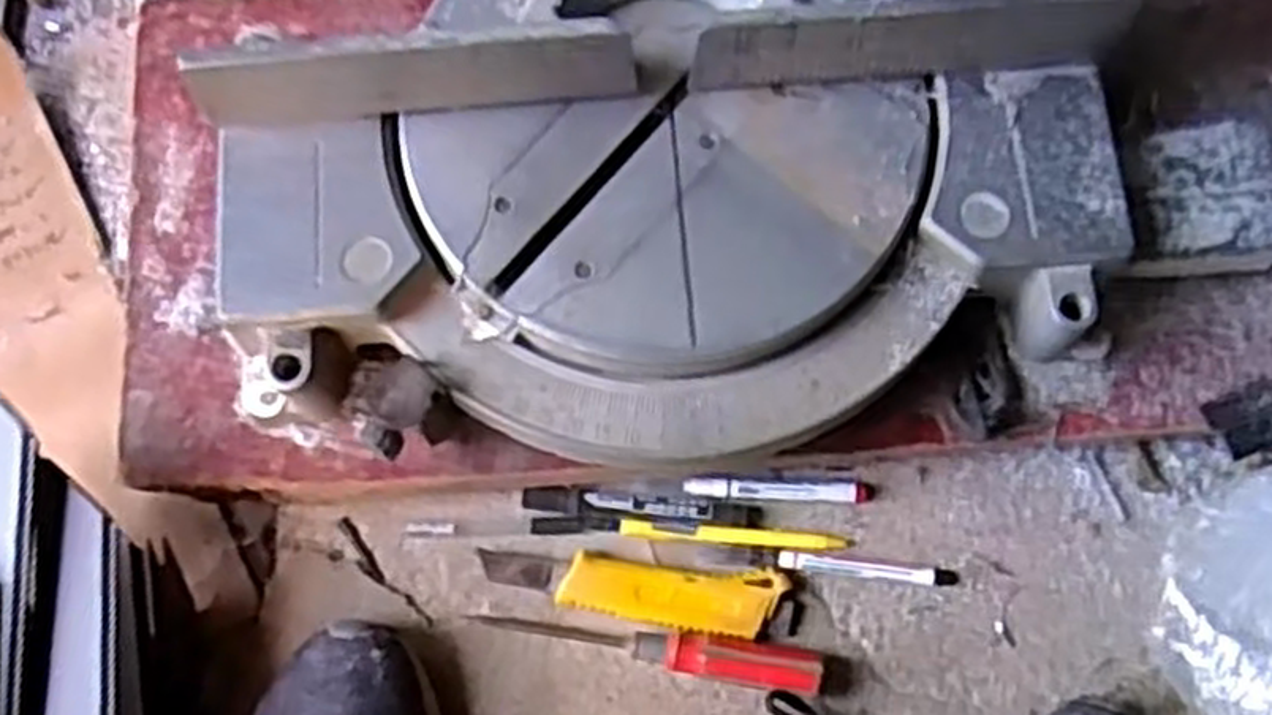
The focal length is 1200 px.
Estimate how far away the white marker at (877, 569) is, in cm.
68.3
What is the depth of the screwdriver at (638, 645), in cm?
66.6
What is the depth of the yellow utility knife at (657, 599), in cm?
67.3
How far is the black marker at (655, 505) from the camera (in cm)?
68.5
